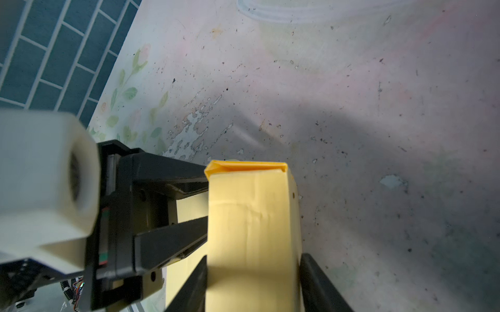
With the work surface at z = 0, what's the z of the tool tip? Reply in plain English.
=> The tool tip's height over the work surface is 87 millimetres.
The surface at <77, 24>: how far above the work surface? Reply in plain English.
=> Relative to the work surface, the height of the surface at <77, 24> is 62 millimetres.
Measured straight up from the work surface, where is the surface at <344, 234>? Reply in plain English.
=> Relative to the work surface, the height of the surface at <344, 234> is 0 millimetres.
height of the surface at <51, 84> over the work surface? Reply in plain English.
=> Measured up from the work surface, the surface at <51, 84> is at 64 millimetres.
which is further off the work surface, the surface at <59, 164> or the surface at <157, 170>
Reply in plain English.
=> The one that's higher is the surface at <59, 164>.
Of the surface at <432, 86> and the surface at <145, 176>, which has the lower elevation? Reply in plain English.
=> Of the surface at <432, 86> and the surface at <145, 176>, the surface at <432, 86> is lower.
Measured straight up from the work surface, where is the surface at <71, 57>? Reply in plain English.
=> Relative to the work surface, the height of the surface at <71, 57> is 53 millimetres.
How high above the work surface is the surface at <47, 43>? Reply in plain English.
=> Measured up from the work surface, the surface at <47, 43> is at 89 millimetres.
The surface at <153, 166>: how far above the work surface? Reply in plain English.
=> Relative to the work surface, the height of the surface at <153, 166> is 103 millimetres.
